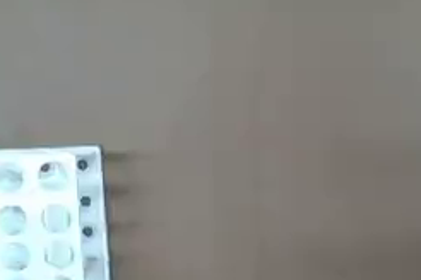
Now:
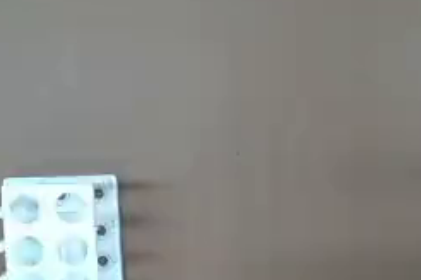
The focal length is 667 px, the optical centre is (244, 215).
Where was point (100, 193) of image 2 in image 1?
[83, 165]
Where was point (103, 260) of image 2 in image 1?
[88, 230]
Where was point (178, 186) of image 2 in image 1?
[162, 158]
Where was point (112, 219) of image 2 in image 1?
[96, 190]
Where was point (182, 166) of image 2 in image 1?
[165, 137]
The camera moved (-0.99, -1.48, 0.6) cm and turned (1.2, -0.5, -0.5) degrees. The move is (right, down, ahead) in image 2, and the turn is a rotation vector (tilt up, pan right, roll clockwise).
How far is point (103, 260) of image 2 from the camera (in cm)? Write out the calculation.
In image 1: (88, 230)
Lens distortion: small
Corrected for the turn = (88, 230) rotated by (-1.2, 0.5, 0.5) degrees = (94, 243)
Disparity in y = 243 − 260 = -17 px
Pixels from centre = 243 − 215 = 28 px
Depth = (focal length × move down − pixels from centre × move ahead) / disparity = (667 × (-1.48) − 28 × 0.6) / (-17) = (-987.16 − 16.8) / (-17) = -1003.96 / (-17) = 59.1 cm
